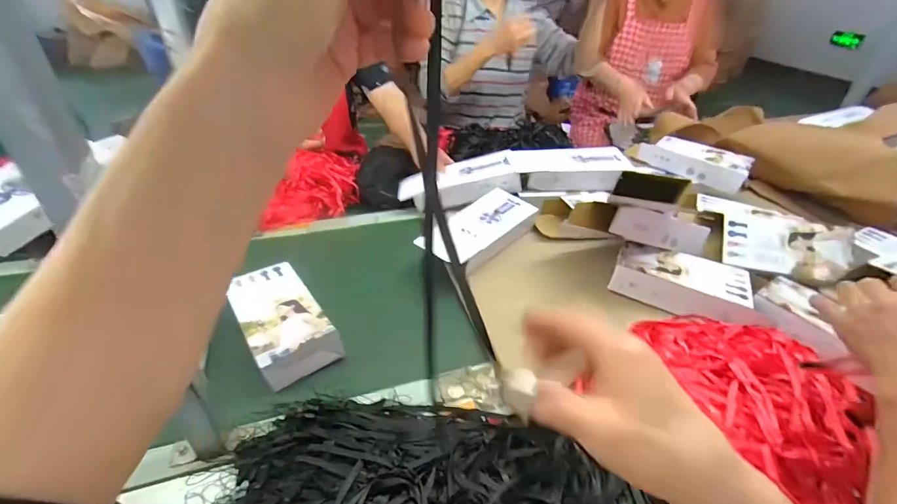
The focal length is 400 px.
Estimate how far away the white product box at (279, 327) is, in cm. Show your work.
Endpoints: (256, 270), (310, 375)
True size ≈ 16.3 cm
Size in the image = √((310 - 256)² + (375 - 270)²) = 118 px
Distance from the camera = focal length × true size / size in the image = 400 × 16.3 / 118 = 55.3 cm
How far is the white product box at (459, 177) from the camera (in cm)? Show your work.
Endpoints: (398, 199), (515, 170)
True size ≈ 25.7 cm
Size in the image = √((515 - 398)² + (199 - 170)²) = 121 px
Distance from the camera = focal length × true size / size in the image = 400 × 25.7 / 121 = 85.0 cm
